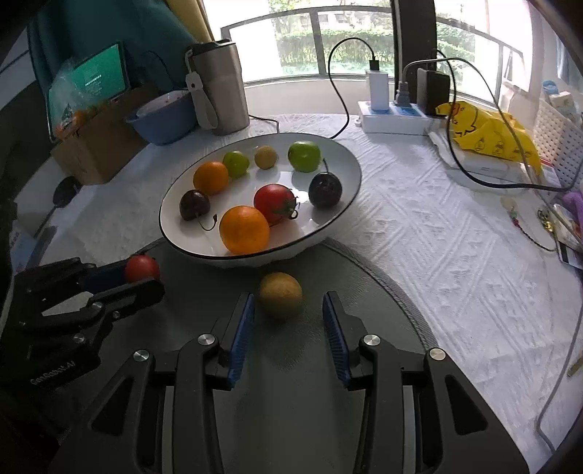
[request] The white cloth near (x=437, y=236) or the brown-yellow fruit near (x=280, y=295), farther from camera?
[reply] The white cloth is deeper.
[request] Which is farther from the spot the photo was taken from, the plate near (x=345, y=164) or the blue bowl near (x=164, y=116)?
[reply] Looks like the blue bowl.
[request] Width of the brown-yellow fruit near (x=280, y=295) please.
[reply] That'd be about 2.4cm.
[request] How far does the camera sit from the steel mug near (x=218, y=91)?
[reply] 27.3cm from the camera.
